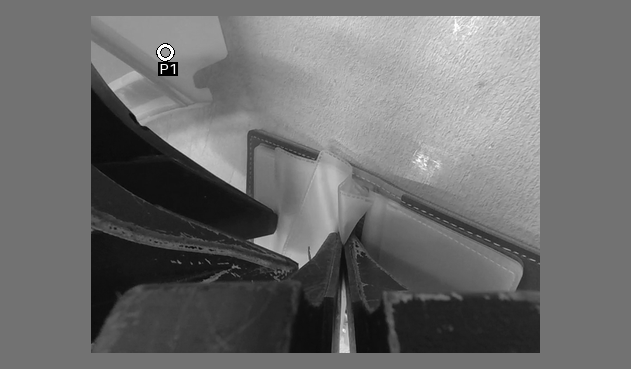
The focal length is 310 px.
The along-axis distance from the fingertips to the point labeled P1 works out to 56mm.
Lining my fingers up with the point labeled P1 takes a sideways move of 81mm left.
